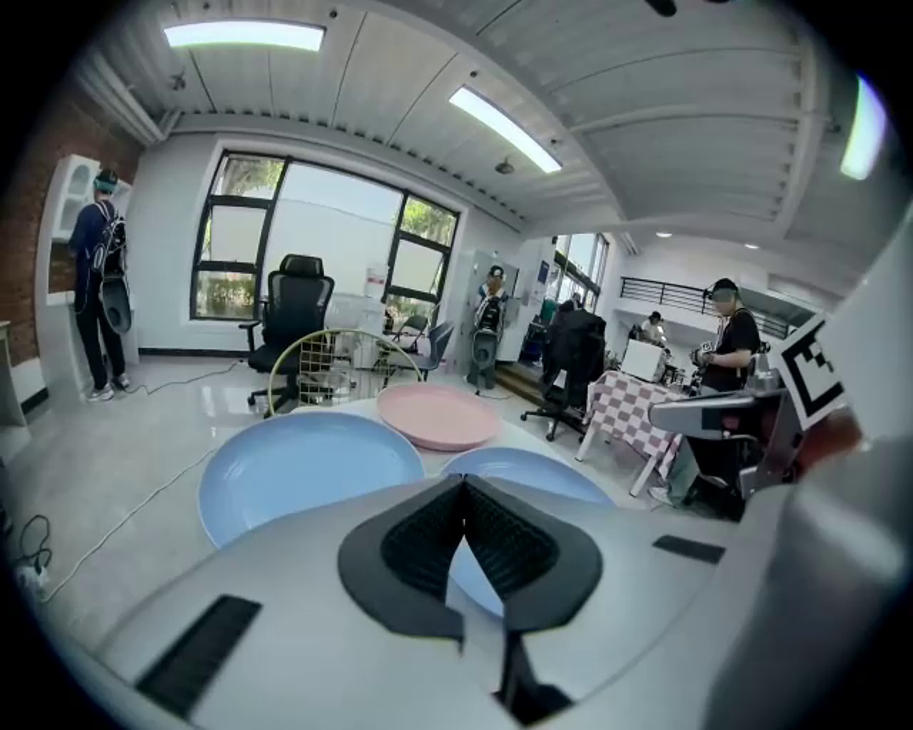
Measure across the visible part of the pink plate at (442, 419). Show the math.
Real span ~ 24.0 cm
Opposite edges: (377, 403), (498, 433)
Apparent span = sqrt((498 - 377)**2 + (433 - 403)**2) = 125 px
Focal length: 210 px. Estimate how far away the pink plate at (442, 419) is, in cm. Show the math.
Depth = focal length * real span / apparent span = 210 * 24.0 / 125 = 40.3 cm
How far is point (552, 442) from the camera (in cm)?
176.5
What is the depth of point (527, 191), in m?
2.486
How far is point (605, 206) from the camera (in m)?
2.159
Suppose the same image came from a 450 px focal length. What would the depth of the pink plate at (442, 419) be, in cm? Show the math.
Depth = focal length * real span / apparent span = 450 * 24.0 / 125 = 86.4 cm
